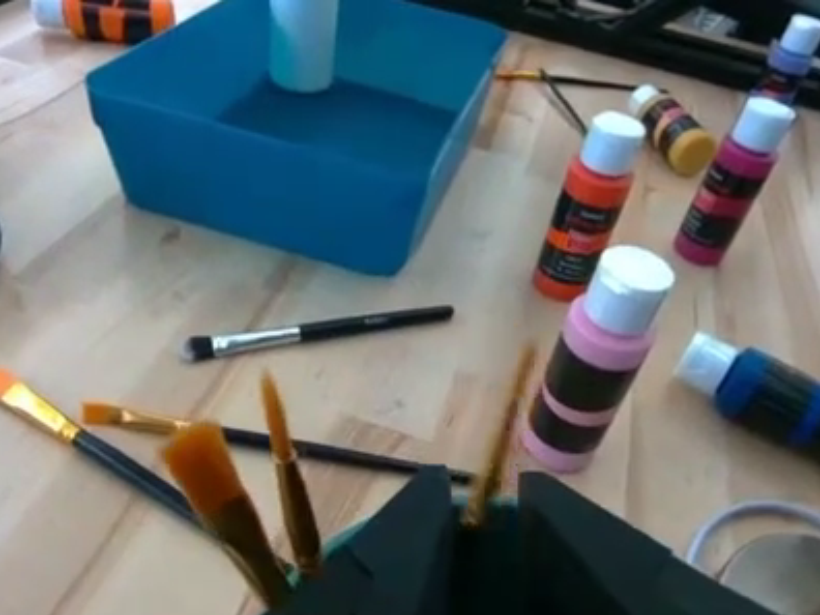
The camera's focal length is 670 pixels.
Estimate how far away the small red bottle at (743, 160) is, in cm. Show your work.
True size ≈ 10.0 cm
Endpoints: (693, 262), (773, 103)
Size in the image = √((773 − 693)² + (262 − 103)²) = 178 px
Distance from the camera = focal length × true size / size in the image = 670 × 10.0 / 178 = 37.6 cm
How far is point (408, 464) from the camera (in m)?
0.28
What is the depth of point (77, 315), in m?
0.31
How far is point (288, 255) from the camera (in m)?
0.37
